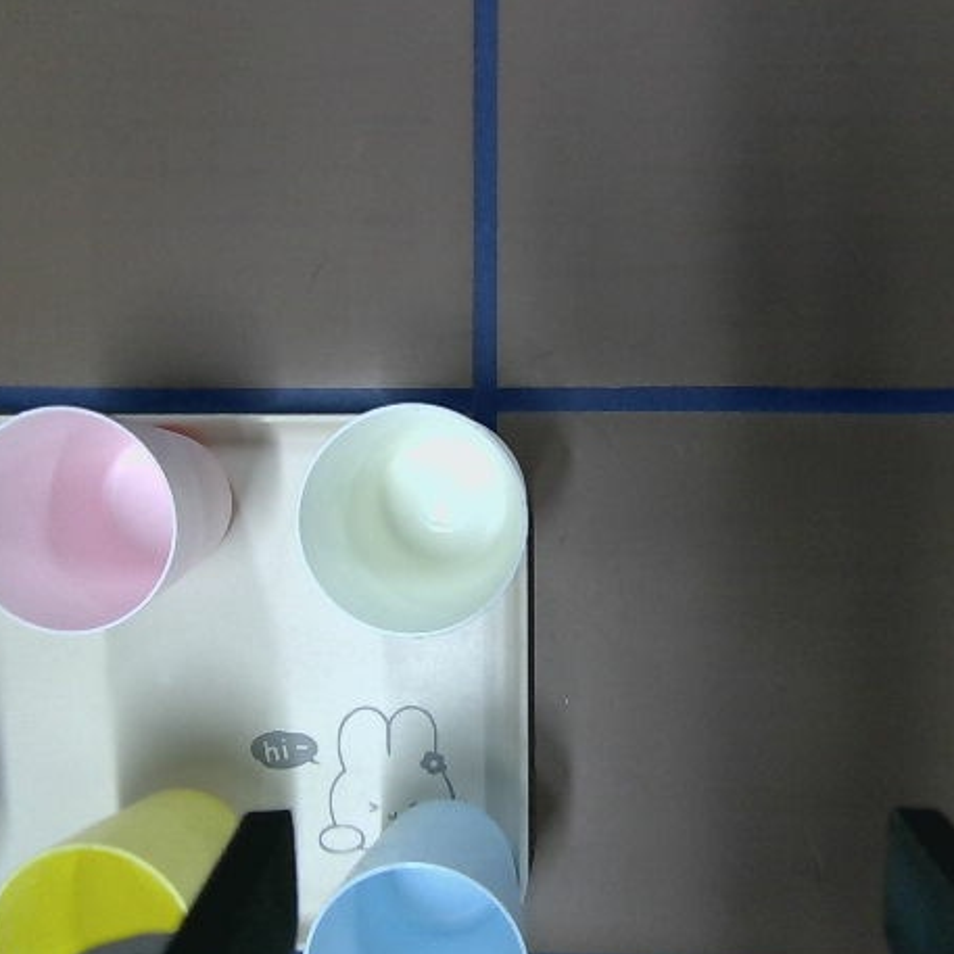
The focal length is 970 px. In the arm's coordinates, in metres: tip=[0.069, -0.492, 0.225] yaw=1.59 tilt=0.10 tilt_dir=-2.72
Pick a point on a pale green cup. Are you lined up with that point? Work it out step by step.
Pale green cup: pixel (412, 516)
Spot straight below the gripper: (583, 607)
Error right in the picture ≈ -0.070 m
Error up in the picture ≈ 0.039 m
Picture right, in the arm's axes = (cos(yaw), sin(yaw)) = (cos(1.59), sin(1.59)) = (-0.019, 1.000)
Picture up, in the arm's axes = (-sin(yaw), cos(yaw)) = (-1.000, -0.019)
Move = error right × picture right + error up × picture up = -0.070 × (-0.019, 1.000) + 0.039 × (-1.000, -0.019) = (-0.038, -0.071) m
Goal = tip + move = (0.069, -0.492) + (-0.038, -0.071) = (0.031, -0.563) m
Distance to move = √((-0.038)² + (-0.071)²) = 0.081 m
Lined up (within 0.02 m)? 0.081 ≥ 0.02, so no
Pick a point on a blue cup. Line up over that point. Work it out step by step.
Blue cup: pixel (416, 917)
Spot straight below the gripper: (583, 607)
Error right in the picture ≈ -0.074 m
Error up in the picture ≈ -0.130 m
Picture right, in the arm's axes = (cos(yaw), sin(yaw)) = (cos(1.59), sin(1.59)) = (-0.019, 1.000)
Picture up, in the arm's axes = (-sin(yaw), cos(yaw)) = (-1.000, -0.019)
Move = error right × picture right + error up × picture up = -0.074 × (-0.019, 1.000) + (-0.130) × (-1.000, -0.019) = (0.131, -0.072) m
Goal = tip + move = (0.069, -0.492) + (0.131, -0.072) = (0.200, -0.564) m
Distance to move = √(0.131² + (-0.072)²) = 0.149 m
Lined up to begin with (within 0.02 m)? 0.149 ≥ 0.02, so no
